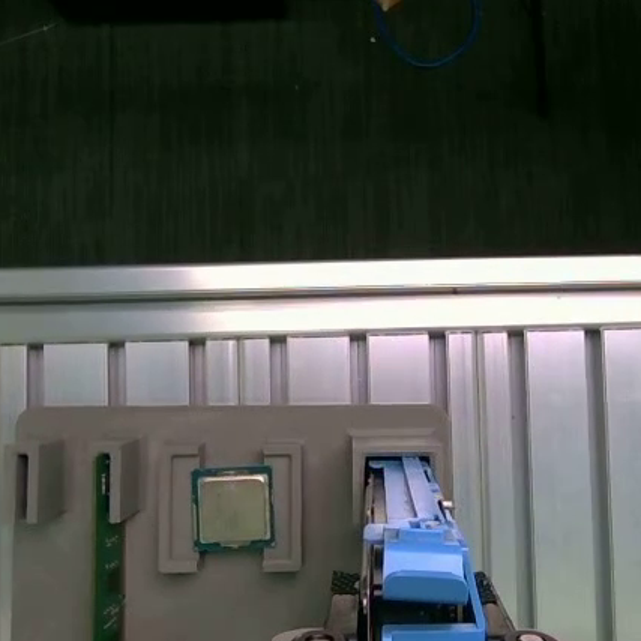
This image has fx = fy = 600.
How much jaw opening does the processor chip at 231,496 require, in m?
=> 0.035 m
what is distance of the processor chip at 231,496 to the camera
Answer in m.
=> 0.268 m
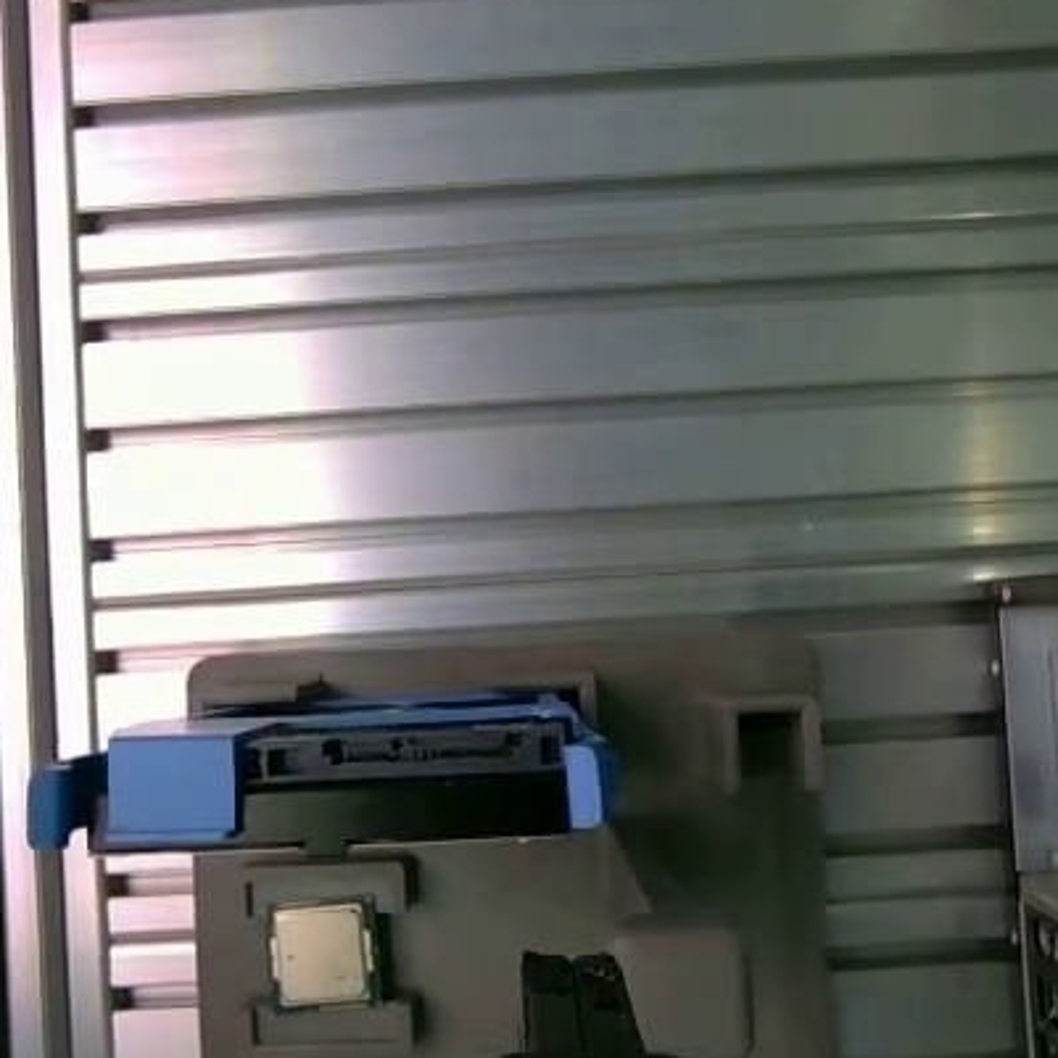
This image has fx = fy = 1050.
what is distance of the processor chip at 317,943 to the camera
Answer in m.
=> 0.345 m
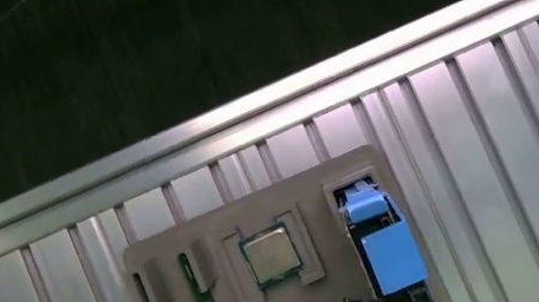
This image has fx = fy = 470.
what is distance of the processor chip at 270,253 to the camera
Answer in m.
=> 0.332 m
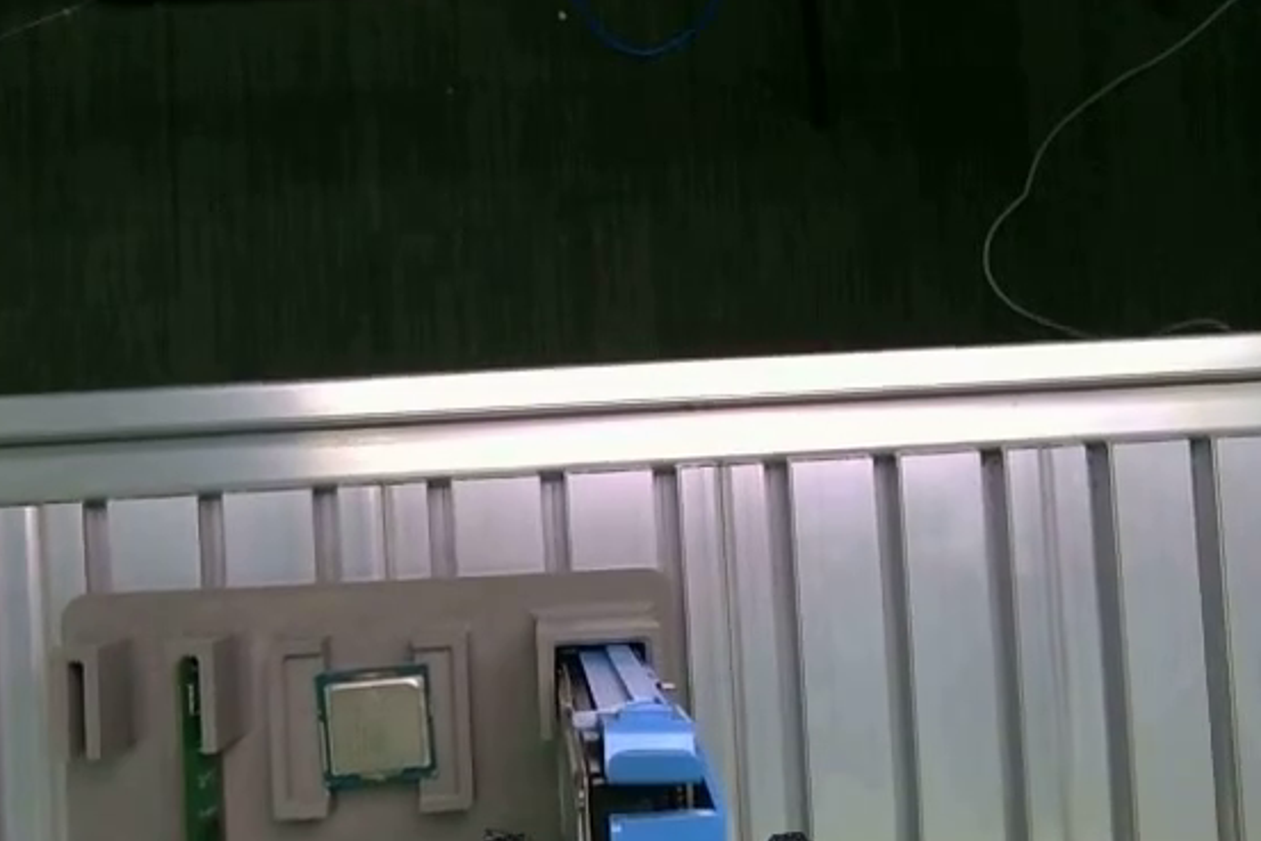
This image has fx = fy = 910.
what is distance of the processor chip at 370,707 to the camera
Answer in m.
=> 0.290 m
